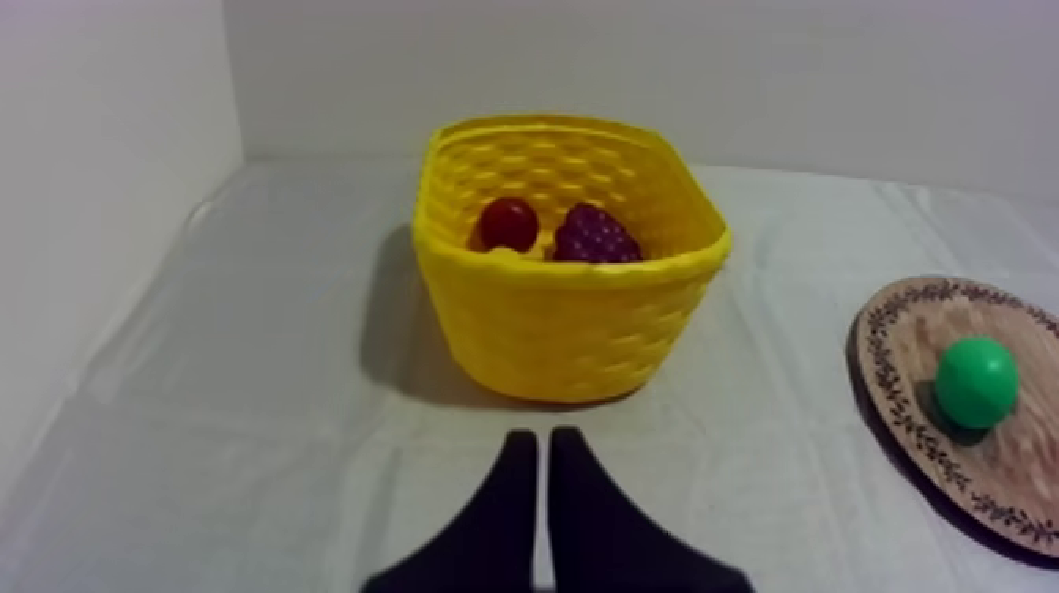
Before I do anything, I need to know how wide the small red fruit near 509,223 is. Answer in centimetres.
Around 4.9 cm across.
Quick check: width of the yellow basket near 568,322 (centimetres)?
About 16.9 cm across.
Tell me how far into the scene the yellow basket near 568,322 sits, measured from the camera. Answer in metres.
About 0.323 m.
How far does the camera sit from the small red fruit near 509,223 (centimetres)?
I'd estimate 47.9 cm.
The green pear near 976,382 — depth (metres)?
About 0.324 m.
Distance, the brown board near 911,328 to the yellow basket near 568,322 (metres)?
My estimate is 0.304 m.
